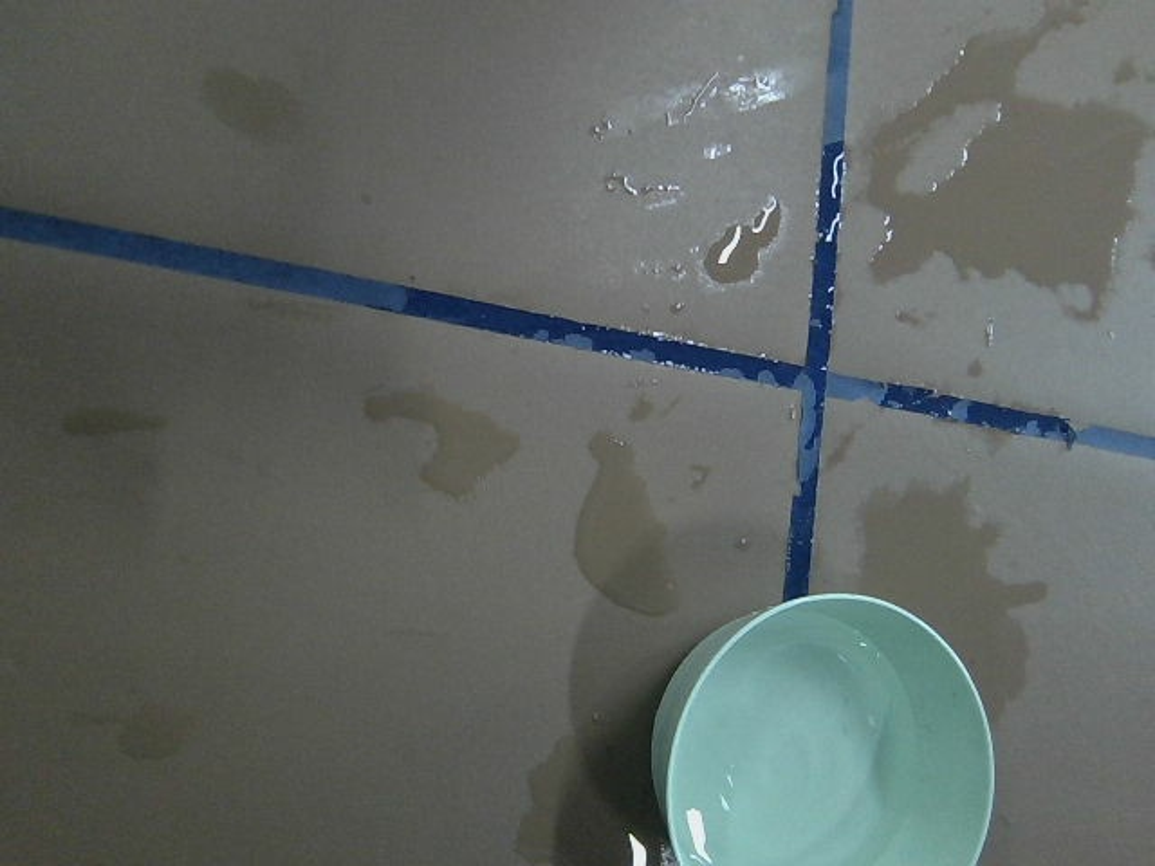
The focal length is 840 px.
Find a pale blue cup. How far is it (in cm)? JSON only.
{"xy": [823, 735], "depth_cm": 31.2}
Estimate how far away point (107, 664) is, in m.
0.257
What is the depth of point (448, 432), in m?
0.291
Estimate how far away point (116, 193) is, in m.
0.269
